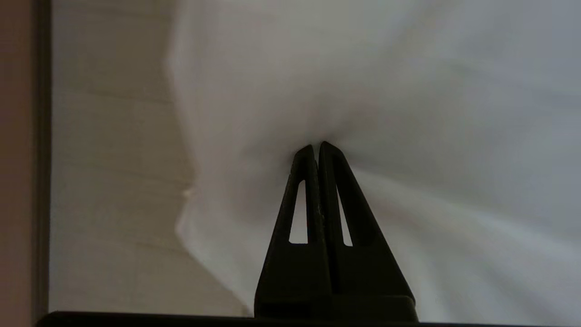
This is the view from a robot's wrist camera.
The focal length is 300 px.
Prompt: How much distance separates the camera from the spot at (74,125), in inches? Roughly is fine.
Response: 30 inches

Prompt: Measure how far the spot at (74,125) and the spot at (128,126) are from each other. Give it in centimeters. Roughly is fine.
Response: 15 centimeters

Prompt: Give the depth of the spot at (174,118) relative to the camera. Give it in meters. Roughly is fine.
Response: 0.73 meters

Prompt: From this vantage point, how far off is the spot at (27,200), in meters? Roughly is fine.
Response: 0.76 meters

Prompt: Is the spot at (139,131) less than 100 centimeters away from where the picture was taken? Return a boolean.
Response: True

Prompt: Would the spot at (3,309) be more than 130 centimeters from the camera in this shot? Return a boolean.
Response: False

